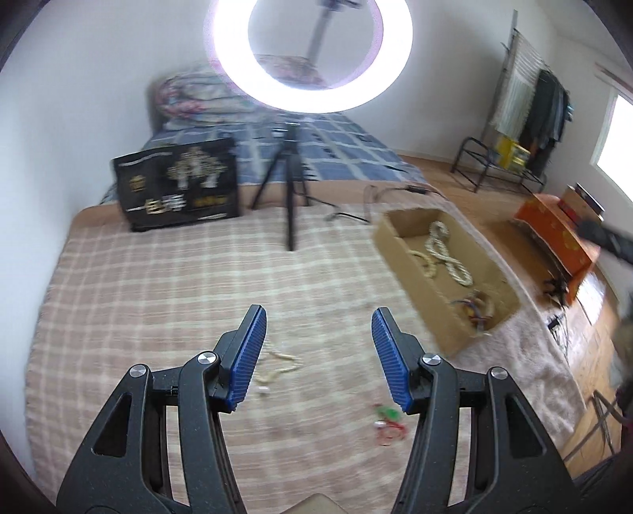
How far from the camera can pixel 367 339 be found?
0.296 m

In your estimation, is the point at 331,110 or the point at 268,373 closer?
the point at 268,373

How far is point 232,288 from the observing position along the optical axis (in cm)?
32.3

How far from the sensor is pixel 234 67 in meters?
0.222

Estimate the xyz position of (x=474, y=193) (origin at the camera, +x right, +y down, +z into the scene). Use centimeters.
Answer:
(122.5, -44.1, 158.2)

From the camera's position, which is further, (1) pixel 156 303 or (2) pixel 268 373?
(1) pixel 156 303

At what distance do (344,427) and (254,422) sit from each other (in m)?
0.096

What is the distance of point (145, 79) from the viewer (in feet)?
1.981

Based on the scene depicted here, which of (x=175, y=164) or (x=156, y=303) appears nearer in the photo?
(x=156, y=303)

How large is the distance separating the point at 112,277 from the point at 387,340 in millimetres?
406

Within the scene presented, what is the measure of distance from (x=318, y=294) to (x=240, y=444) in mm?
223

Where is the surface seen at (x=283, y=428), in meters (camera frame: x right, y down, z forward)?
(-0.035, 0.186, 0.203)

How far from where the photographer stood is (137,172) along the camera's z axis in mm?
314

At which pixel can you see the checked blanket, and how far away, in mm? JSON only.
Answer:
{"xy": [158, 300], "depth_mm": 283}

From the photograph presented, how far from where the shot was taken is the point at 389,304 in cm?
34.0

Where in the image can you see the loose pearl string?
(288, 368)

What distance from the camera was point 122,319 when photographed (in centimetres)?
24.6

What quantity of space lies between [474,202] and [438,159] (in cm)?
70.9

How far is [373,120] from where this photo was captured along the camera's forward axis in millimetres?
1572
